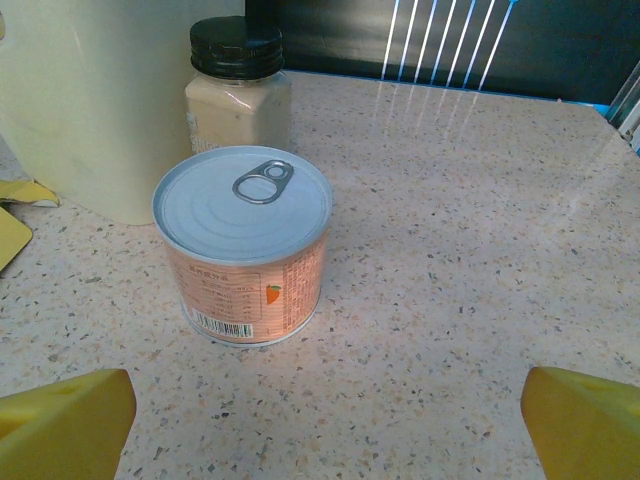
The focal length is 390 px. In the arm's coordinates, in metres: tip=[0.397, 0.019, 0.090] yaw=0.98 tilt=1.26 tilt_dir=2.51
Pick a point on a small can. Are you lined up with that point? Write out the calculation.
Small can: pixel (243, 212)
Spot straight below the gripper: below the image
Gap right in the image ≈ -0.032 m
Gap up in the image ≈ 0.081 m
Image right, in the arm's axes = (cos(yaw), sin(yaw)) = (cos(0.98), sin(0.98)) = (0.557, 0.830)
Image up, in the arm's axes = (-sin(yaw), cos(yaw)) = (-0.830, 0.557)
Move = gap right × image right + gap up × image up = -0.032 × (0.557, 0.830) + 0.081 × (-0.830, 0.557) = (-0.085, 0.019) m
Target = tip + move = (0.397, 0.019) + (-0.085, 0.019) = (0.312, 0.038) m
Length of the move = √((-0.085)² + 0.019²) = 0.087 m
Lined up (within 0.02 m)? 0.087 ≥ 0.02, so no
